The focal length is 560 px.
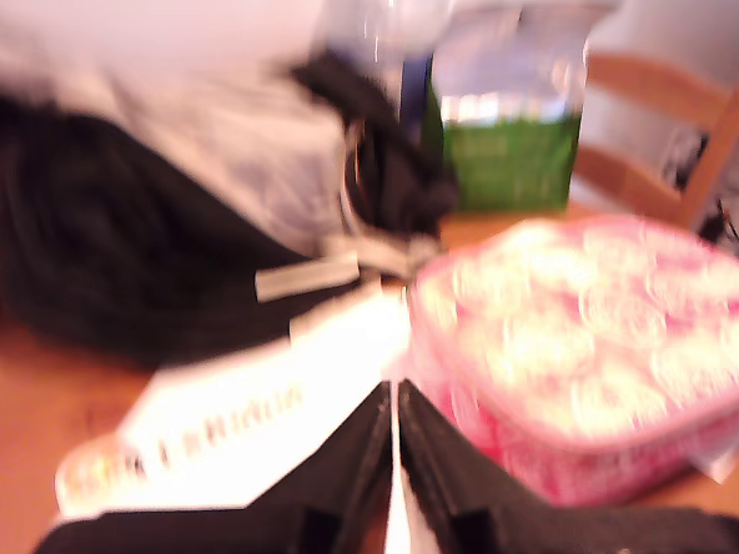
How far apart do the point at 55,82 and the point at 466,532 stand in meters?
0.55

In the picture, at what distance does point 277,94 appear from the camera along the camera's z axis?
0.63 m

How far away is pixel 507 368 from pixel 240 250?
293 millimetres

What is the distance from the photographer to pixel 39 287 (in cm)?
42.9

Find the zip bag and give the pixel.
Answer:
(593,354)

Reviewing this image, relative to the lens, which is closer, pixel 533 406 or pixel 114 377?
pixel 533 406

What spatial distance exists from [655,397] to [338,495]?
11.90 inches

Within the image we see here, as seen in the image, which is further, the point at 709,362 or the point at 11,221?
the point at 11,221

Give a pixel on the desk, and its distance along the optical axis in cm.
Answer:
[18, 404], 43.2 cm

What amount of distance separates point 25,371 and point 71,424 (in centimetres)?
8.2

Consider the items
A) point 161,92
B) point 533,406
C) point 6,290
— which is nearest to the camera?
point 533,406

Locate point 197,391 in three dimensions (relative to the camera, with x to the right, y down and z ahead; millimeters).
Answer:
(-135, 90, 448)

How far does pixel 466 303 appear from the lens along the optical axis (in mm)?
393

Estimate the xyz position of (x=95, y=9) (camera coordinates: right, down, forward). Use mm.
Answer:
(-299, -292, 621)

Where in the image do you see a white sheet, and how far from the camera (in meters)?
(236,426), 0.419 meters

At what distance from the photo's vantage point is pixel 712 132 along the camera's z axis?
66.4cm

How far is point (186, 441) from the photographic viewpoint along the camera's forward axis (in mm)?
407

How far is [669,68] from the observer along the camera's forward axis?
701 millimetres

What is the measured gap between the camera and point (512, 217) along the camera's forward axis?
70.1 centimetres

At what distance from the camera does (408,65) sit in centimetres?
67.7
